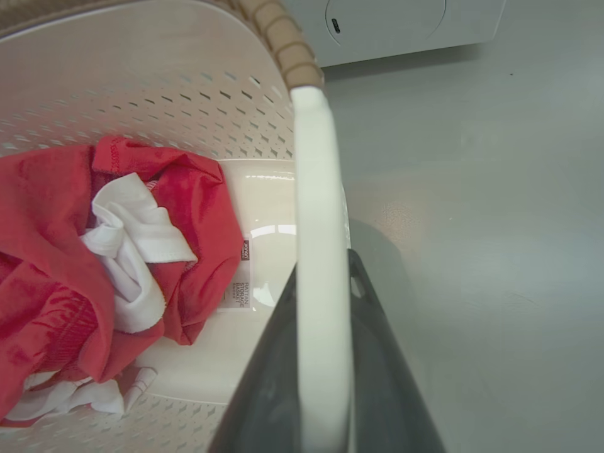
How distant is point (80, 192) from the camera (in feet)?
0.67

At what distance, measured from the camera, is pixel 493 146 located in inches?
7.75

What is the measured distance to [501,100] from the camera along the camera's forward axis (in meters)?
0.20

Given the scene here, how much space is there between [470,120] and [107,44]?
204 mm

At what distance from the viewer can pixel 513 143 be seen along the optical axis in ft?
0.63

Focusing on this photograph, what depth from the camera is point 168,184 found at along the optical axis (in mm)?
221

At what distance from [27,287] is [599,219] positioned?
0.32 m

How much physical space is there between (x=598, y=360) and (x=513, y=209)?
0.10 metres

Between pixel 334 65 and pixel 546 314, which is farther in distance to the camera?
pixel 334 65

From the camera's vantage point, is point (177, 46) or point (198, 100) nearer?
point (177, 46)

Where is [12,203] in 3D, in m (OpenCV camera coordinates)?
(-0.150, -0.012, 0.177)

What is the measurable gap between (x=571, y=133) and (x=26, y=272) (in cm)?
31.8

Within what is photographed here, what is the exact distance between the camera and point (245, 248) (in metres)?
0.24

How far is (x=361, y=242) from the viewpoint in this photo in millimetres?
222

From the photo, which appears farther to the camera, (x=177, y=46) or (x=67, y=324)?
(x=67, y=324)

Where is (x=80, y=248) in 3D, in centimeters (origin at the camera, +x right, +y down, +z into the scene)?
(-12.0, 1.3, 18.1)

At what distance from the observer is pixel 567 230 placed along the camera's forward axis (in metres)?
0.17

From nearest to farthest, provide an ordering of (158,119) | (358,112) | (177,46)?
(177,46) → (158,119) → (358,112)

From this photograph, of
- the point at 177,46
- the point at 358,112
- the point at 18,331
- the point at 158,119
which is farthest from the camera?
the point at 358,112

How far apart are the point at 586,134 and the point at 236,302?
263 millimetres

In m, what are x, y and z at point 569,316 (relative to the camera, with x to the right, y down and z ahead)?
(0.162, 0.054, 0.165)

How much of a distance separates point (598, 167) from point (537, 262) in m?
0.07

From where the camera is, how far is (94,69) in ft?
0.51
